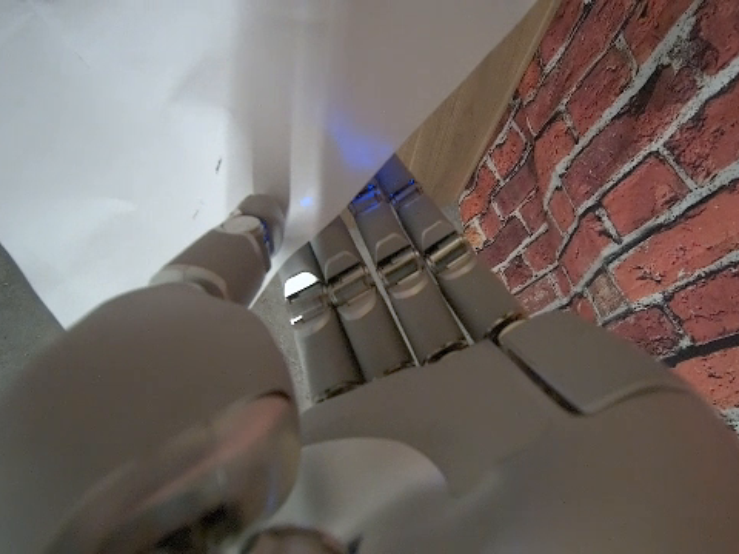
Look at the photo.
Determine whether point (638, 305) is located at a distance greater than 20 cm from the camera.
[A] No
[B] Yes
[B] Yes
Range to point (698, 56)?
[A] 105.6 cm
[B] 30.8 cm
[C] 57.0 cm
[B] 30.8 cm
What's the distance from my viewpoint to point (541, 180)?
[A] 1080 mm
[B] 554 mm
[B] 554 mm
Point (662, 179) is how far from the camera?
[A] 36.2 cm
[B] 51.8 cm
[A] 36.2 cm
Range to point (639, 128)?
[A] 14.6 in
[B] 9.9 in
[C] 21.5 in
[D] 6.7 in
[A] 14.6 in
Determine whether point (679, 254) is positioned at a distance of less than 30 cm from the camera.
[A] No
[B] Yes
[A] No
